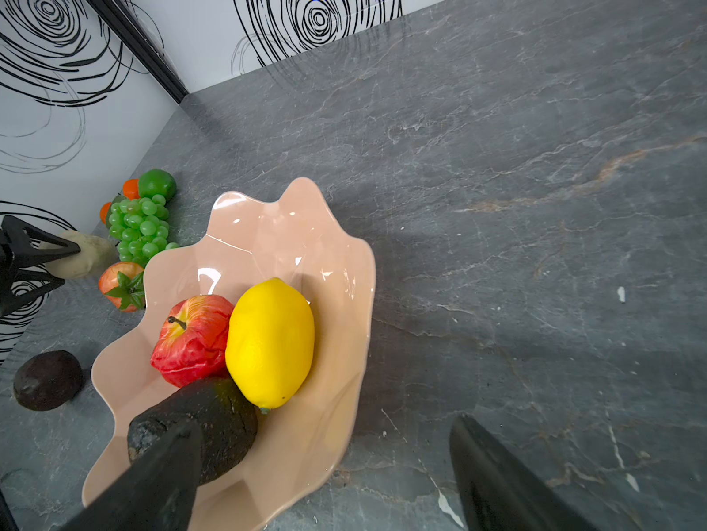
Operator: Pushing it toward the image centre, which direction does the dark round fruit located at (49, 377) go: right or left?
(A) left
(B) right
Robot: (B)
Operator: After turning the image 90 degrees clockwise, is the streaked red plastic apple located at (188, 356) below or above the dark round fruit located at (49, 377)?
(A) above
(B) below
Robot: (B)
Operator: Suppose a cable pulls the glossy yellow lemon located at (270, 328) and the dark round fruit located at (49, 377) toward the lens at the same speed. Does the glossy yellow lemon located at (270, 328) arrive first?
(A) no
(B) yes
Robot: (B)
